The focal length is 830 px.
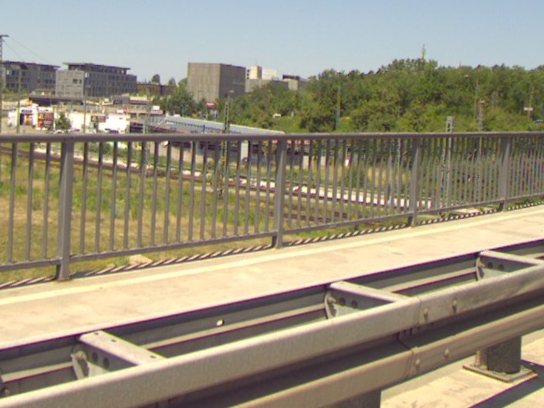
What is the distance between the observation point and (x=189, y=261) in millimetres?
48190

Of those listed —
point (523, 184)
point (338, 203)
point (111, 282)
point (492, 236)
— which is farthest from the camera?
point (111, 282)

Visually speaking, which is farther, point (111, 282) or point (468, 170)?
point (111, 282)

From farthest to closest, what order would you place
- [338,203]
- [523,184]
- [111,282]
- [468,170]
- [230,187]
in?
[111,282] → [523,184] → [468,170] → [338,203] → [230,187]

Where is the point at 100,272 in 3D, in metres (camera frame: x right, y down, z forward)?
(-9.13, 3.53, 43.60)

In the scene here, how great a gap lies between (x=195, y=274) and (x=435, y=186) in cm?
3622

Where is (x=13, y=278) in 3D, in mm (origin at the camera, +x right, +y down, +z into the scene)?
(-12784, 3599, 40189)

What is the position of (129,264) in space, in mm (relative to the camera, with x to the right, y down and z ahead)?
(-7587, 3133, 43953)

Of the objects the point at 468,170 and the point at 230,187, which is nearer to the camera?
the point at 230,187

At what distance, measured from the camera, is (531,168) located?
1171 cm

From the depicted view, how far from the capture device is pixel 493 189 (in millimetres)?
10835

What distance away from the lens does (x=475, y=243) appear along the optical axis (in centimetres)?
841

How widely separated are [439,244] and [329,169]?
1236 mm

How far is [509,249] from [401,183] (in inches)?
51.8

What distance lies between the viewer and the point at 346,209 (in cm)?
833

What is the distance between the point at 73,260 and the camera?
4625cm

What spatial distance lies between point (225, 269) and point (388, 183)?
1504 inches

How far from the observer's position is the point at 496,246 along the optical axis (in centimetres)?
837

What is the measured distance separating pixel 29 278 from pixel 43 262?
452cm

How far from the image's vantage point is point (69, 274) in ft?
138

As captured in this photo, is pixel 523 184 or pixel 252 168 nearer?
pixel 252 168

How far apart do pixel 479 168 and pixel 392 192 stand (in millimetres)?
1880

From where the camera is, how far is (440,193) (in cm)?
956
